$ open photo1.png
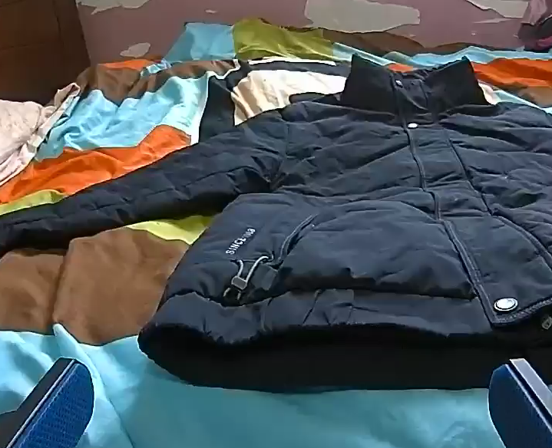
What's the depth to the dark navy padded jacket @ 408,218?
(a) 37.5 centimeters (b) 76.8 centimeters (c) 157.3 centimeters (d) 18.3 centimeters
a
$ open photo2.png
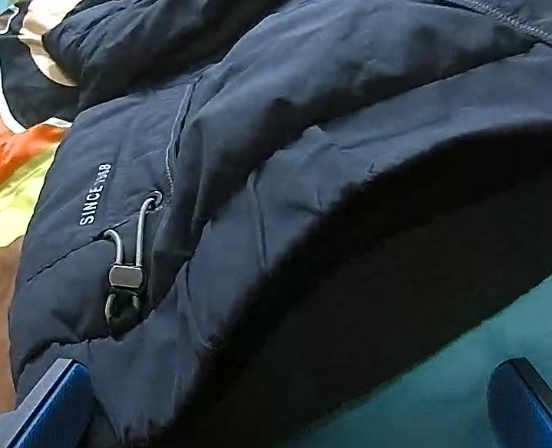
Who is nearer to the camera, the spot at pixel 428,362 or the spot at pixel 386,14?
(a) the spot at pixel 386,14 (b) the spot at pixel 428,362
b
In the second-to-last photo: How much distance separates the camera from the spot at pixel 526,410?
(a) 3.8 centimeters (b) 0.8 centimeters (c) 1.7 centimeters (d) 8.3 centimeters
d
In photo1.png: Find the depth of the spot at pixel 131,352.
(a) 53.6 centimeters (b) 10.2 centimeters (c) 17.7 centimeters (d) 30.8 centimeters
d
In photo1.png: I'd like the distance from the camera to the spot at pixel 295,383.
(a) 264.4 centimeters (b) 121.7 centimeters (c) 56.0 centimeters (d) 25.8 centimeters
d
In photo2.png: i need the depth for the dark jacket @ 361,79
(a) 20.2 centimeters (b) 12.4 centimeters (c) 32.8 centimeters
b
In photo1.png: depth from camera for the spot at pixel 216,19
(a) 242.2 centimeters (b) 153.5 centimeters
b
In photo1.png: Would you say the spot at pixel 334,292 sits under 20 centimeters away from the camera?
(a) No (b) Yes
a
